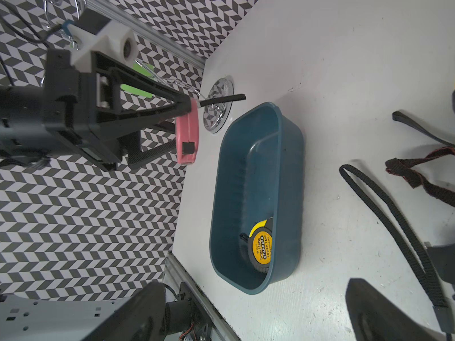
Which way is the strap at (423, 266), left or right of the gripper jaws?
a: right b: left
a: right
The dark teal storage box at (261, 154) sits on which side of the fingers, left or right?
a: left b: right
b: right
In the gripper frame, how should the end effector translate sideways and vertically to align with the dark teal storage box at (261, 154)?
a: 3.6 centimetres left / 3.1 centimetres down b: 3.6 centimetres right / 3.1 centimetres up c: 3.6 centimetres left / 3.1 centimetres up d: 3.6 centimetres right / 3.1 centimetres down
d: 3.6 centimetres right / 3.1 centimetres down
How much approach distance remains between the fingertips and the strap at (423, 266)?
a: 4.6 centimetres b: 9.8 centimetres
a: 4.6 centimetres
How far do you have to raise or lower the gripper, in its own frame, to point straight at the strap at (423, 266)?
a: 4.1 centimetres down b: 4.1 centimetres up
a: 4.1 centimetres down
